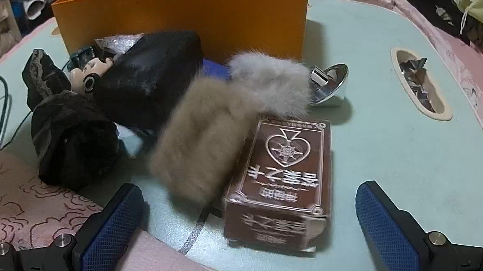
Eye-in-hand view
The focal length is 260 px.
### For someone facing the lens head-on, which arm, left or right, would have to reach across their body to touch the dark rolled cloth located at x=71, y=141?
left

### If this photo were mirrored left to right, would the black pouch end up on the left half?
no

### What sign is the black pouch's horizontal offset from centre if leftward counts as positive, negative or positive?
positive

